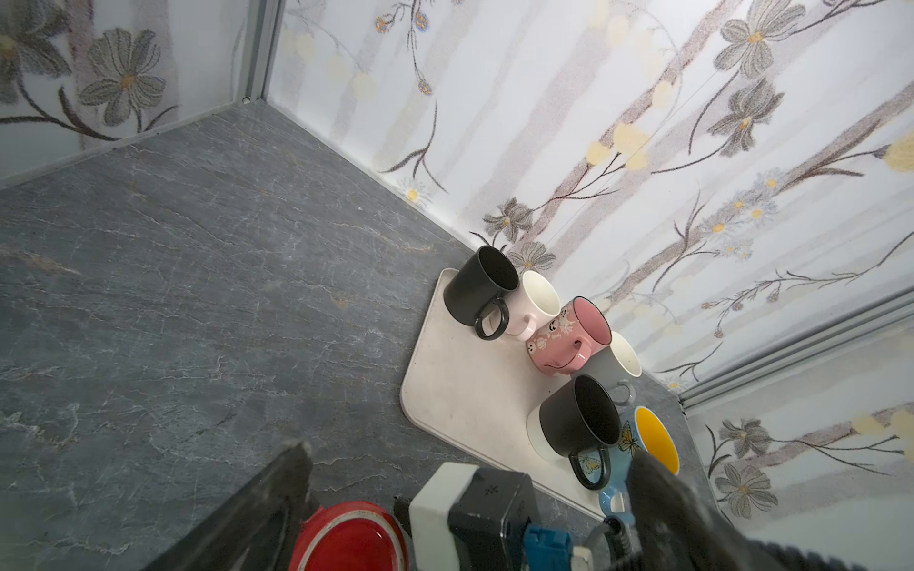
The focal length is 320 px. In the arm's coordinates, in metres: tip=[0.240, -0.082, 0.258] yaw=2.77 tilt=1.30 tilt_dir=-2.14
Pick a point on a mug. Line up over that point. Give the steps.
Mug: at (348, 539)
Where the gripper would land: (270, 557)
Gap right in the image ≈ 0.028 m
Gap up in the image ≈ 0.003 m
Image right, in the arm's axes = (cos(yaw), sin(yaw)) = (cos(2.77), sin(2.77)) = (-0.932, 0.363)
Image up, in the arm's axes = (-sin(yaw), cos(yaw)) = (-0.363, -0.932)
Move = gap right * image right + gap up * image up = 0.028 * (-0.932, 0.363) + 0.003 * (-0.363, -0.932) = (-0.027, 0.007) m
Target = tip + move = (0.240, -0.082) + (-0.027, 0.007) = (0.213, -0.075) m
Length of the move = sqrt((-0.027)^2 + 0.007^2) = 0.028 m
Lined up already (within 0.02 m)? 0.028 >= 0.02, so no
